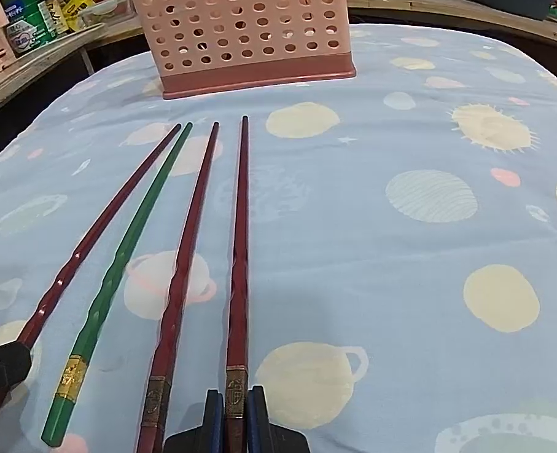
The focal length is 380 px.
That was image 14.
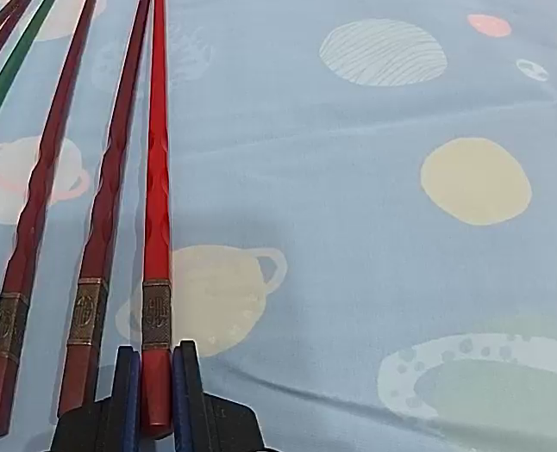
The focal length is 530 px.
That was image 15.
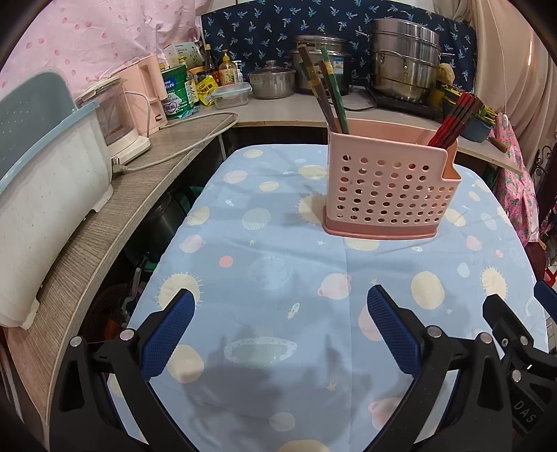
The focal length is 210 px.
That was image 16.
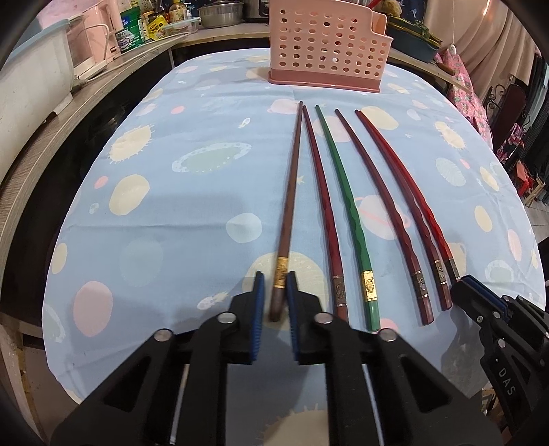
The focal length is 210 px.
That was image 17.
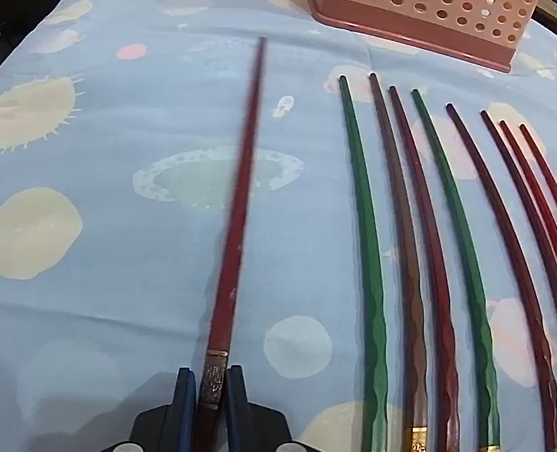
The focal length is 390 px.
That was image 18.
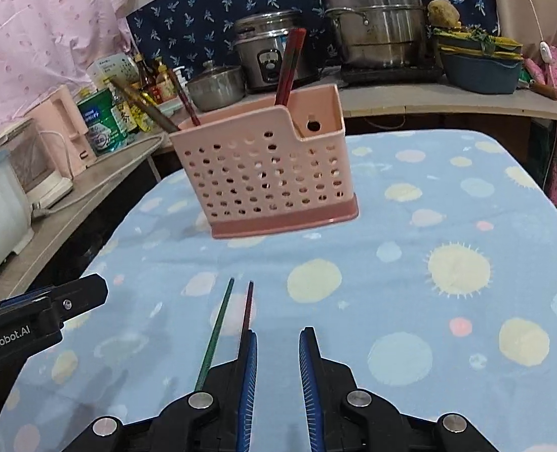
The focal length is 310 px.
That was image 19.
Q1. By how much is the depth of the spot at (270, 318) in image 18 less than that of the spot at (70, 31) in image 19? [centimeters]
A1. 65.8 centimetres

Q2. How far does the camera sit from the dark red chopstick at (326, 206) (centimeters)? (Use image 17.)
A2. 15.3 centimetres

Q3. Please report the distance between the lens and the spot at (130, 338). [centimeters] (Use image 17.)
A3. 10.0 centimetres

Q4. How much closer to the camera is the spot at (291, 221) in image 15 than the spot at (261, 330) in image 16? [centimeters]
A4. 5.7 centimetres

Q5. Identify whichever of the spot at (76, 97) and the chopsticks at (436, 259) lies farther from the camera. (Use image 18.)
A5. the spot at (76, 97)

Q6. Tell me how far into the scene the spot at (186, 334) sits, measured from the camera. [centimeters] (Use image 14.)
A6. 14.4 centimetres

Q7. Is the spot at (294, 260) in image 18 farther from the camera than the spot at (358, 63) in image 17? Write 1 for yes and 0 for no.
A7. 0

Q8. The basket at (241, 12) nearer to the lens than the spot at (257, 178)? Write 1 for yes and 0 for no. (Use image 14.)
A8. 0

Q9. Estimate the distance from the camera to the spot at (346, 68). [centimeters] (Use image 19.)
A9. 79.8 centimetres

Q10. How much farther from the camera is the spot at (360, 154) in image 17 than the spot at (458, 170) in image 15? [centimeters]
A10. 2.5 centimetres

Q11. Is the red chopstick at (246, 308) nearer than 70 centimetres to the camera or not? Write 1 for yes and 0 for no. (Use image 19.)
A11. 1

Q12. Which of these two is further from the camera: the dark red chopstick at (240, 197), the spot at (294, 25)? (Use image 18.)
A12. the spot at (294, 25)

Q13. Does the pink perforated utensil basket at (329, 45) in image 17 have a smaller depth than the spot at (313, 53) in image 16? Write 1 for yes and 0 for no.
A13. 1

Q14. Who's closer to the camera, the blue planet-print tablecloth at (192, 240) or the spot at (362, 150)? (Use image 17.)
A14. the blue planet-print tablecloth at (192, 240)

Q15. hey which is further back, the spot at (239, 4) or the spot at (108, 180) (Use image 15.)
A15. the spot at (239, 4)

